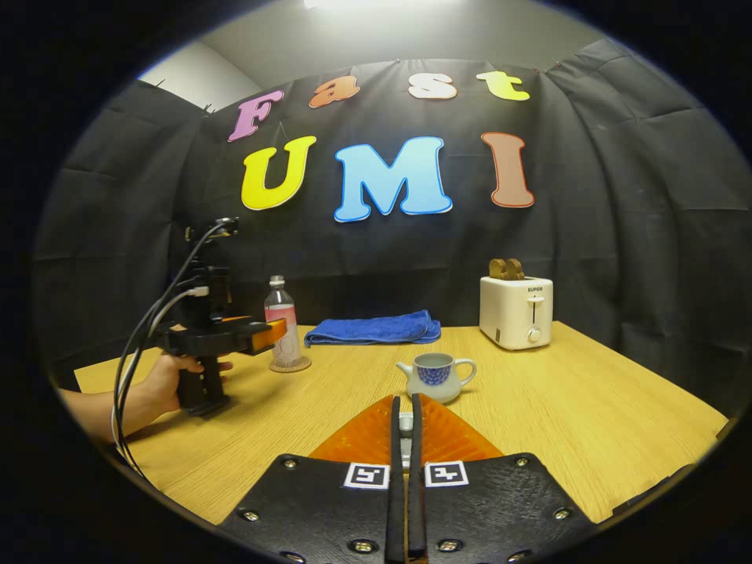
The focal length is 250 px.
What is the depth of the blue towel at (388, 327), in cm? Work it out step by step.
True size ≈ 34.2 cm
Opposite edges: (310, 330), (440, 326)
Size in pixels = √((440 − 310)² + (330 − 326)²) = 130 px
Distance = focal length × true size ÷ size in pixels = 250 × 34.2 ÷ 130 = 65.8 cm
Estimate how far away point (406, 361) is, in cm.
47.7
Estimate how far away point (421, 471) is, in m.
0.069
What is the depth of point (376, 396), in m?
0.342
